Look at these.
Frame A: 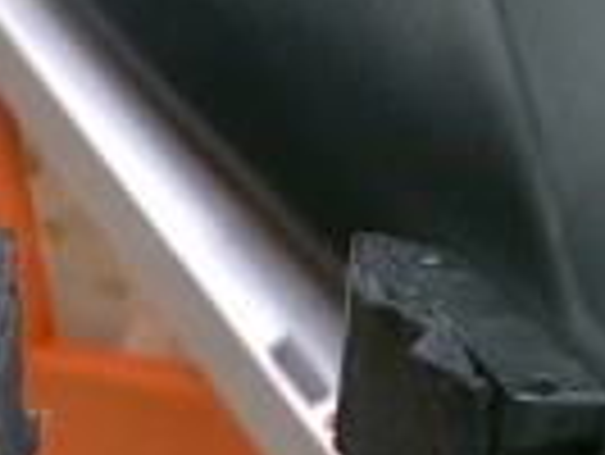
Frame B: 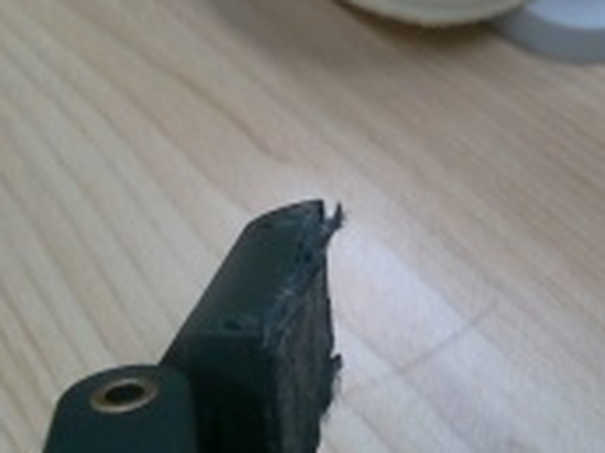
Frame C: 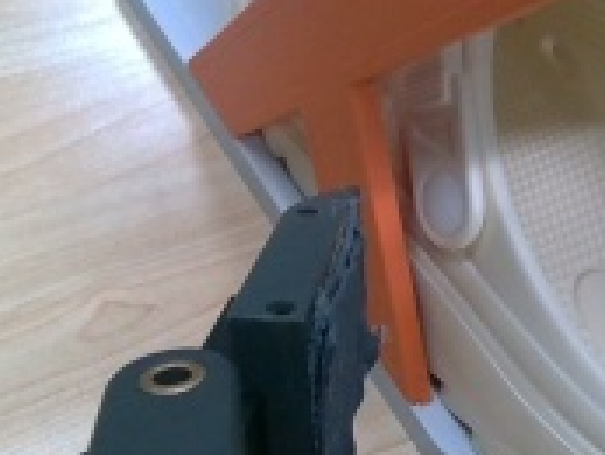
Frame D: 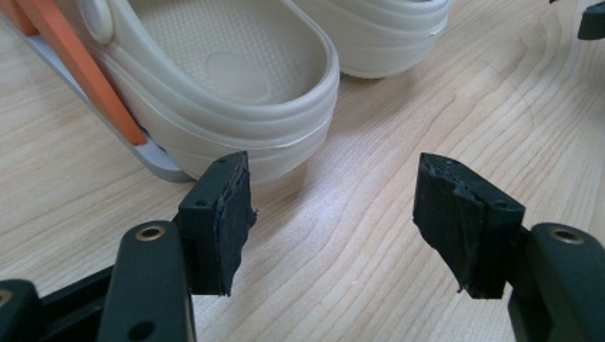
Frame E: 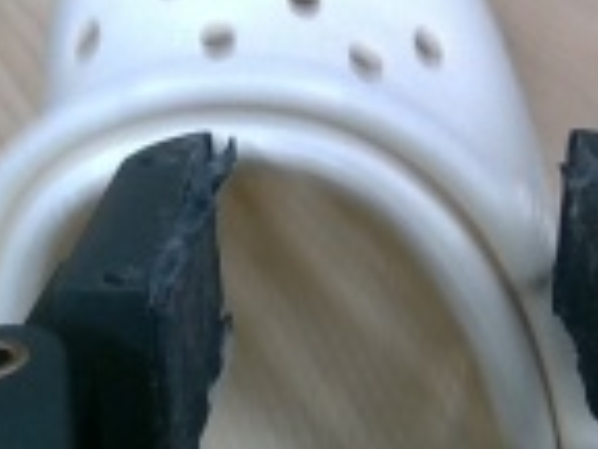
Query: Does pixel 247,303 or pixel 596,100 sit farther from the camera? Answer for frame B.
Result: pixel 596,100
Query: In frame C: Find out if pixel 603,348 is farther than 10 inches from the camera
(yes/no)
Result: no
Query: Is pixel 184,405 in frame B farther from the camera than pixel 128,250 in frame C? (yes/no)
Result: no
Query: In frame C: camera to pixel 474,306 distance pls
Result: 7.2 inches
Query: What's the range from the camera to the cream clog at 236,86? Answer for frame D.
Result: 5.7 inches
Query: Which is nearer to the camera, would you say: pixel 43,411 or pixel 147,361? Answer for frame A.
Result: pixel 147,361
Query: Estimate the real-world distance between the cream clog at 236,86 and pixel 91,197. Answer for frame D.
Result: 3.5 inches
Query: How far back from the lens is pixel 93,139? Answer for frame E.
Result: 4.4 inches
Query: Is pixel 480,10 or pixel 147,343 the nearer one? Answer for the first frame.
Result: pixel 480,10
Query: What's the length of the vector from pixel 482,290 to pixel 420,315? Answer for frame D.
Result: 3.1 inches
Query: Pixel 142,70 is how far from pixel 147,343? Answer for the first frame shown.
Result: 1.8 inches
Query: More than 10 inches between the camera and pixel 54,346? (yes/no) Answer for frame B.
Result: no
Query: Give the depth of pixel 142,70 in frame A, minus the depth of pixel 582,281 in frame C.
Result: -2.1 inches
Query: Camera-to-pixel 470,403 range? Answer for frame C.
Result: 7.6 inches
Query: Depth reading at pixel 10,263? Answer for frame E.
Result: 4.3 inches
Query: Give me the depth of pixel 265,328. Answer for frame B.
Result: 3.0 inches
